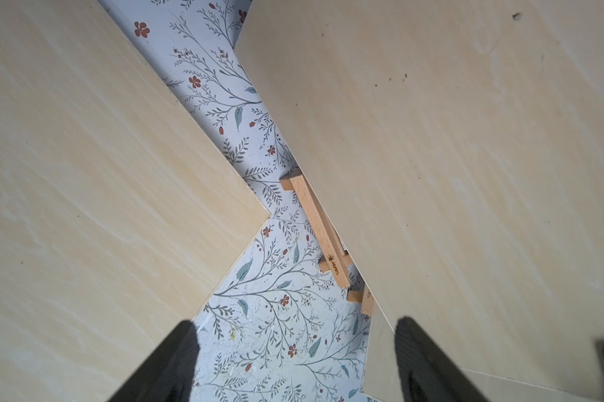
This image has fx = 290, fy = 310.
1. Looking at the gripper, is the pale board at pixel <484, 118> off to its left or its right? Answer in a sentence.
For the pale board at pixel <484, 118>, it's right.
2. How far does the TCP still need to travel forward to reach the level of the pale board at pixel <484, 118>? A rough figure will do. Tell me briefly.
Still 12 cm.
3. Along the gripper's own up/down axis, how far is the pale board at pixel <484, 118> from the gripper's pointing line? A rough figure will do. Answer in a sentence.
Jog 3 cm up.
